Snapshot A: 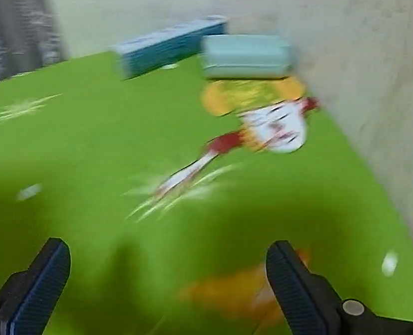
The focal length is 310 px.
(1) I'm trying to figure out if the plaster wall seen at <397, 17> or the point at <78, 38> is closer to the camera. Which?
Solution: The plaster wall seen at <397, 17>.
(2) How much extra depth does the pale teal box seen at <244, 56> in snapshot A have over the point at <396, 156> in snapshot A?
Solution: It's 7.9 cm farther away.
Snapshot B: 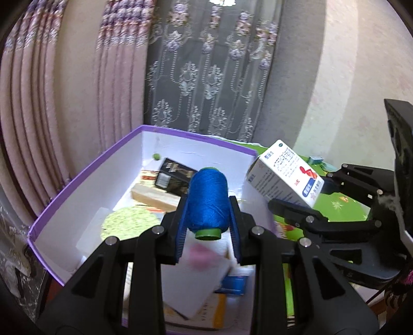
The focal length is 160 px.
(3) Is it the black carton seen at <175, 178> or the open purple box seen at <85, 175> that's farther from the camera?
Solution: It's the black carton.
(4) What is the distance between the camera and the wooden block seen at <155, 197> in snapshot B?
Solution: Estimated at 24.2 cm.
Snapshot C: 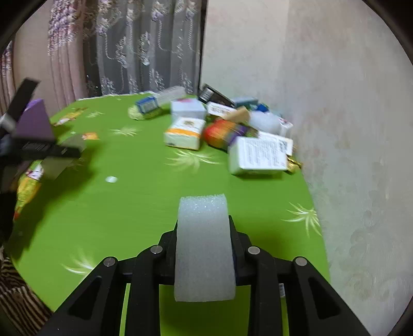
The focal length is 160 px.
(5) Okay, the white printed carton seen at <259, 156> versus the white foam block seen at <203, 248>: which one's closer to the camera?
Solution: Going with the white foam block.
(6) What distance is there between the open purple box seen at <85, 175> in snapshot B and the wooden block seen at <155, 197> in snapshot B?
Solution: It comes to 11.6 cm.
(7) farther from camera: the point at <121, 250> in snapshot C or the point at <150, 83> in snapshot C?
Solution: The point at <150, 83> in snapshot C is farther.
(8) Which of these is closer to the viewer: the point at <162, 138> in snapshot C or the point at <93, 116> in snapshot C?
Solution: The point at <162, 138> in snapshot C is nearer the lens.
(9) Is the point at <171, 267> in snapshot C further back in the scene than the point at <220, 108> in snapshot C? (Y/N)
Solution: N
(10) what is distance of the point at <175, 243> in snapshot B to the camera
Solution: Maybe 7.4 cm.
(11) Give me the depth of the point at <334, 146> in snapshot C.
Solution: Around 16.1 cm.
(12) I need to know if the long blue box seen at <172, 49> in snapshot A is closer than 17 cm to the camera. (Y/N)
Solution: N
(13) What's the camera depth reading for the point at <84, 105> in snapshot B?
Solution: It's about 60.4 cm away.
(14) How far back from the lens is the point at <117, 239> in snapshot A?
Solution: It's roughly 15.8 cm from the lens.
